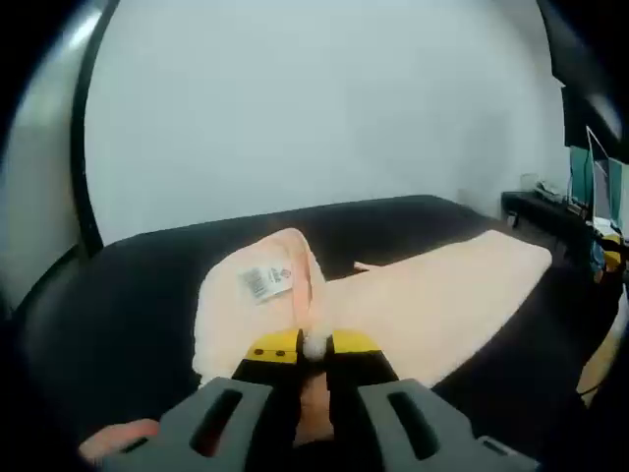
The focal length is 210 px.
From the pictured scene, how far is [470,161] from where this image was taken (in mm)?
693

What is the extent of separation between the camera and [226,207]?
534mm

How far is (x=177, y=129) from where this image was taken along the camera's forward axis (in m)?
0.40

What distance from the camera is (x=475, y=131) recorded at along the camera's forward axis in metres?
0.63

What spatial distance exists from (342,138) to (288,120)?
0.526 feet

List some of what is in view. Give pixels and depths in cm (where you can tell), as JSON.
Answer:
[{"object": "black table", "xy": [128, 285]}, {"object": "peach towel", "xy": [413, 305], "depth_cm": 18.3}]

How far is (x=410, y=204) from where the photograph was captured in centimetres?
56.9

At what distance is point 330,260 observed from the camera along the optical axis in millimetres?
308

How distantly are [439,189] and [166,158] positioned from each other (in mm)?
933

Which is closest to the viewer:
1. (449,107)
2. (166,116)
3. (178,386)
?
(178,386)

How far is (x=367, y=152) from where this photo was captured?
0.58m

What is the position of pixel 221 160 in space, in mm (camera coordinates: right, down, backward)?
(-258, -202, -479)

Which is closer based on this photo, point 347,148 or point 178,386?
point 178,386

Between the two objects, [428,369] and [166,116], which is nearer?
[428,369]

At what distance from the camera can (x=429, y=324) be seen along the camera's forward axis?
157 millimetres

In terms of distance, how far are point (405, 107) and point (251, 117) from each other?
0.48 meters

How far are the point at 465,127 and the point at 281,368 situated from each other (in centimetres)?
96.7

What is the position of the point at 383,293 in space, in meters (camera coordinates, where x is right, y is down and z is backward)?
(0.067, 0.058, -0.206)
